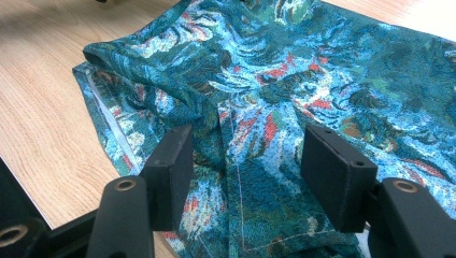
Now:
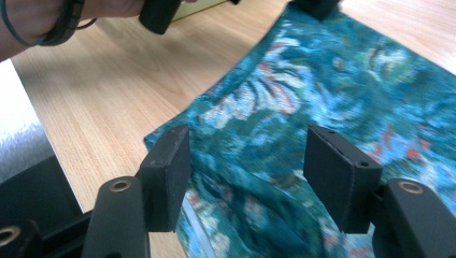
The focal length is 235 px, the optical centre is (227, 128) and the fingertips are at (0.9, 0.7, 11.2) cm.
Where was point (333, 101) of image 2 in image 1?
[241, 40]
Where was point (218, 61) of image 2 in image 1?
[142, 13]
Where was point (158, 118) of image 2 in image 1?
[74, 62]
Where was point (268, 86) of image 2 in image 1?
[188, 28]
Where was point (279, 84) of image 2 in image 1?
[196, 25]
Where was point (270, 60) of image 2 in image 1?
[190, 10]
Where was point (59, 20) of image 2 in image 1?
out of view
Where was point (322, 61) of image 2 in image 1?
[232, 13]
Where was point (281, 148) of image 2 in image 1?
[196, 63]
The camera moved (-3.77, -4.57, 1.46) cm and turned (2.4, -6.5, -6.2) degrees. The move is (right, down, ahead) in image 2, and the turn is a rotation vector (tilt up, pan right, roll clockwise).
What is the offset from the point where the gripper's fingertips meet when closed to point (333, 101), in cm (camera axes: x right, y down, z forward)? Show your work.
Same point in image 1: (241, 40)
Lens distortion: small
Without the rotation = (241, 40) rotated by (-2.4, 6.5, 6.2) degrees = (277, 53)
Disparity in x = 277 - 333 = -56 px
Pixels from centre = 277 - 227 = 50 px
Depth = (focal length × move right - pixels from centre × move ahead) / disparity = (235 × (-3.77) - 50 × 1.46) / (-56) = (-885.95 - 73) / (-56) = -958.95 / (-56) = 17.1 cm
Right of the camera = (x - centre x) × depth / focal length = (333 - 227) × 17.1 / 235 = 7.7 cm
Down from the camera = (y - centre y) × depth / focal length = (101 - 128) × 17.1 / 235 = -2.0 cm
Offset = (right, down, depth) - fingertips = (7.7, -2.0, 17.1) - (0.9, 0.7, 11.2) = (6.8, -2.7, 5.9) cm
Between the fingers? no
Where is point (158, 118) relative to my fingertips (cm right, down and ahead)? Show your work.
Same point in image 1: (74, 62)
Lens distortion: small
Without the rotation = (74, 62) rotated by (-2.4, 6.5, 6.2) degrees = (118, 63)
Disparity in y = 63 - 118 = -55 px
Pixels from centre = 63 - 128 = -65 px
Depth = (focal length × move down - pixels from centre × move ahead) / disparity = (235 × (-4.57) - (-65) × 1.46) / (-55) = (-1073.95 - (-94.9)) / (-55) = -979.05 / (-55) = 17.8 cm
Right of the camera = (x - centre x) × depth / focal length = (158 - 227) × 17.8 / 235 = -5.2 cm
Down from the camera = (y - centre y) × depth / focal length = (118 - 128) × 17.8 / 235 = -0.8 cm
Offset = (right, down, depth) - fingertips = (-5.2, -0.8, 17.8) - (0.9, 0.7, 11.2) = (-6.1, -1.5, 6.6) cm
Between the fingers? no
